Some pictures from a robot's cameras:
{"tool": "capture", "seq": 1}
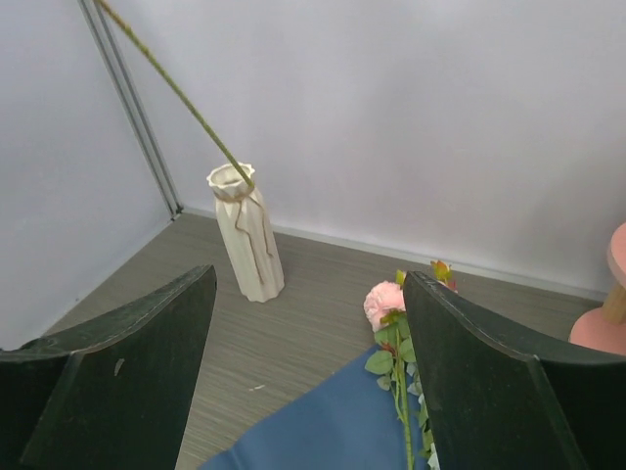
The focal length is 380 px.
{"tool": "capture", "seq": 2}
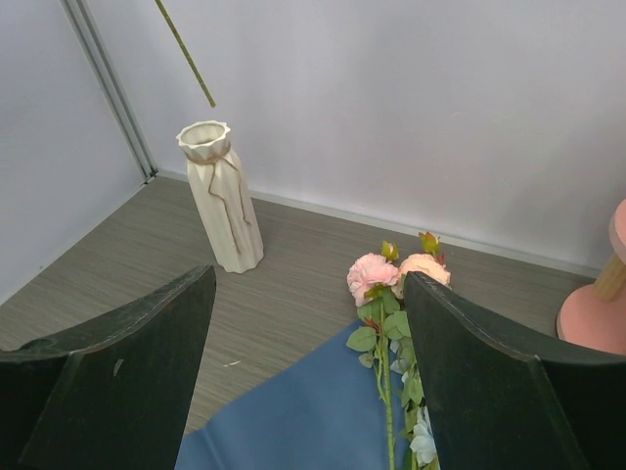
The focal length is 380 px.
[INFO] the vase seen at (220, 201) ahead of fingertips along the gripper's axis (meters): 0.294
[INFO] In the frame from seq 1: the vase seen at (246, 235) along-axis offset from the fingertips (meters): 0.290
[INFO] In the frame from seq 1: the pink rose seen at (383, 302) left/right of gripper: right
